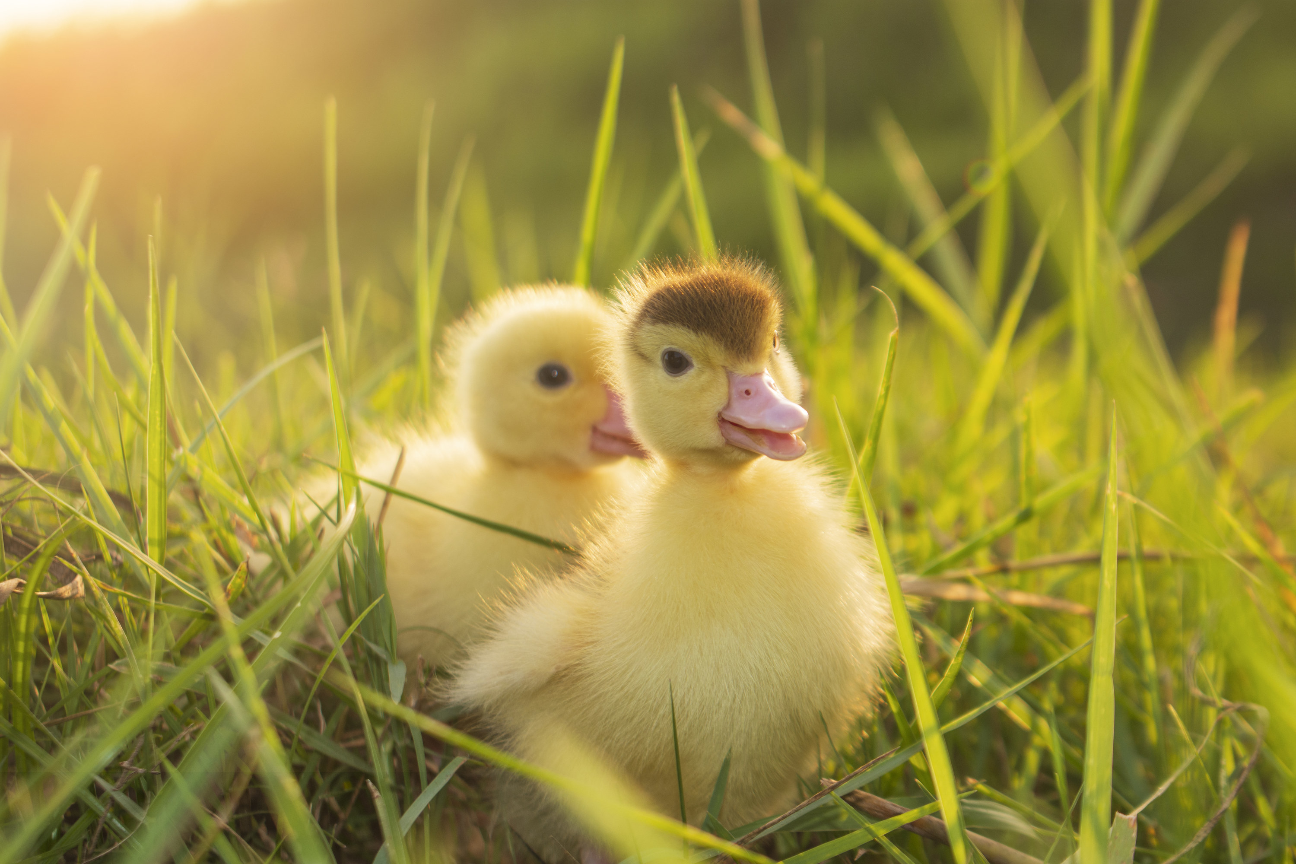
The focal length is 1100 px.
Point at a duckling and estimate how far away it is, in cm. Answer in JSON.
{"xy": [502, 464], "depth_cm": 27.7}
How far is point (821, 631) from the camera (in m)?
0.205
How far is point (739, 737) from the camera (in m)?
0.200
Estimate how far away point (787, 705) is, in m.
0.201
